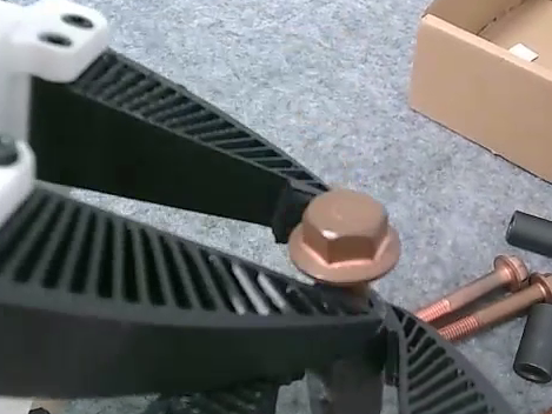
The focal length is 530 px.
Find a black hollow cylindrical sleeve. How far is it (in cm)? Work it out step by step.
Location: (530, 233)
Endpoints: (537, 252), (547, 221)
Size in the image = √((547 - 537)² + (252 - 221)²) = 33 px
Actual size ≈ 1.8 cm
Depth = focal length · actual size / size in the image = 530 · 1.8 / 33 = 28.9 cm
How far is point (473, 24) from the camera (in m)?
0.375
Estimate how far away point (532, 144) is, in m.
0.300
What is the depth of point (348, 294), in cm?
12.0
